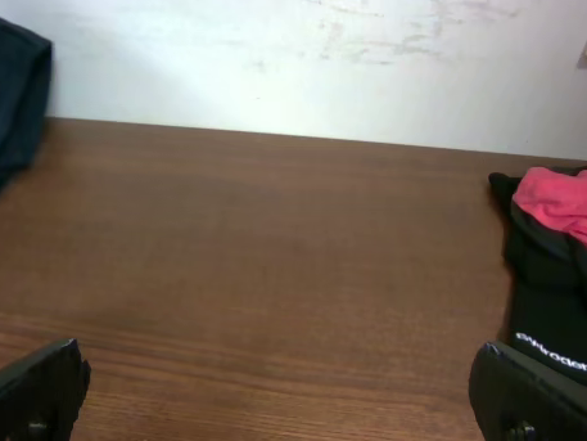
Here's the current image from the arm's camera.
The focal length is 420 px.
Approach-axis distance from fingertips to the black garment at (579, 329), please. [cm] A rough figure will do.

~18 centimetres

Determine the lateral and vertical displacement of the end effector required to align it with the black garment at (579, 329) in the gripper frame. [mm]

232 millimetres to the right; 146 millimetres down

